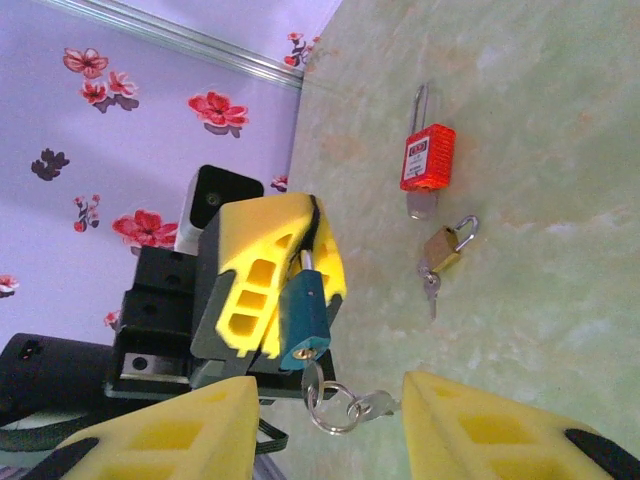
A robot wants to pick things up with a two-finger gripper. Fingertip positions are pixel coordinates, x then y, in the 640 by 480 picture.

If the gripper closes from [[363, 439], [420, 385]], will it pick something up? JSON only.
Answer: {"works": true}

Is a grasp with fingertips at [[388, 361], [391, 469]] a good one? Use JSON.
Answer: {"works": true}

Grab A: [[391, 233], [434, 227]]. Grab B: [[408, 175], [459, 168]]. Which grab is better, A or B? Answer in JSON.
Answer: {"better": "B", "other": "slips"}

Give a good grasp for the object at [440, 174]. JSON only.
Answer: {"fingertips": [[405, 216], [457, 117]]}

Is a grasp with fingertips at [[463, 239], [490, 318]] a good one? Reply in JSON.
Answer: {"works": false, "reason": "slips"}

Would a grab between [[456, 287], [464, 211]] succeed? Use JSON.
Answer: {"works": false, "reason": "slips"}

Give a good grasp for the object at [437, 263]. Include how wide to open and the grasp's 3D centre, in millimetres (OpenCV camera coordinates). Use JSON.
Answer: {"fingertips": [[426, 271], [467, 229]], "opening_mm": 49, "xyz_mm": [89, 8, 282]}

